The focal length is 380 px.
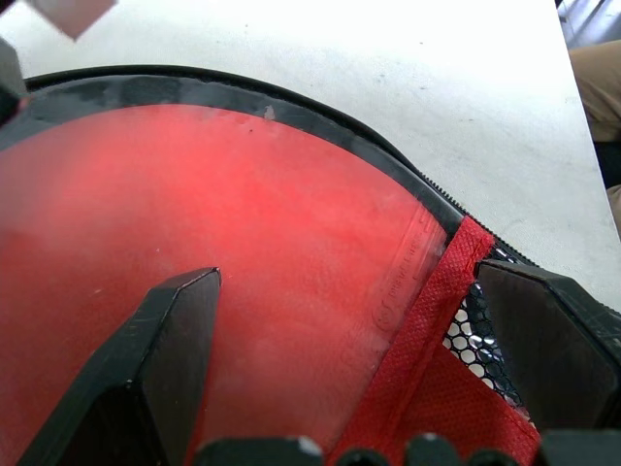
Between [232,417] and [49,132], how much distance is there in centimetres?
10.4

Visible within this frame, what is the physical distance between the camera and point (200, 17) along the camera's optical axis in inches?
7.74

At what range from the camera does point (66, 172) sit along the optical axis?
116 mm

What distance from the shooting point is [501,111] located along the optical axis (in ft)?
0.642

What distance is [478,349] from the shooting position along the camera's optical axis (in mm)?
101

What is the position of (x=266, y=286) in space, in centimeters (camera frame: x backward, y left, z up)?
(-11.0, 1.3, -1.5)

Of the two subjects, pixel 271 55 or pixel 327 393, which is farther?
pixel 271 55

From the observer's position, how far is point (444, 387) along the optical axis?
0.317 feet

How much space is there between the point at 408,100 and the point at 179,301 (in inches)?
6.28

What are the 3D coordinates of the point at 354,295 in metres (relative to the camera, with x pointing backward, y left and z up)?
(-0.110, -0.013, -0.018)

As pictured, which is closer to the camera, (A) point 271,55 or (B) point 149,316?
(B) point 149,316

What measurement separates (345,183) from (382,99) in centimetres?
8.2

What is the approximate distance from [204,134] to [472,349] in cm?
10.7

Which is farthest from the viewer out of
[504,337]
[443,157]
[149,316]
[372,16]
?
[372,16]

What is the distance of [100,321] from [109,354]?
0.137 feet

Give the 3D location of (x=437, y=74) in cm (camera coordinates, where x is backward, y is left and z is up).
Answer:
(-20.6, -6.9, 8.7)

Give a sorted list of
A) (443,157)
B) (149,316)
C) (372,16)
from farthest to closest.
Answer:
(372,16) > (443,157) > (149,316)

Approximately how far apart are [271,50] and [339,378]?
0.537 ft

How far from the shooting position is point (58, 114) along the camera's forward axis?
0.122m

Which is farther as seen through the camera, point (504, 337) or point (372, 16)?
point (372, 16)

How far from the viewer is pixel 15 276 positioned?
10.0 centimetres

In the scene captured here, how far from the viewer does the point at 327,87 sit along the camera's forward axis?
0.613 ft

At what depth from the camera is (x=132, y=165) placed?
0.122 m
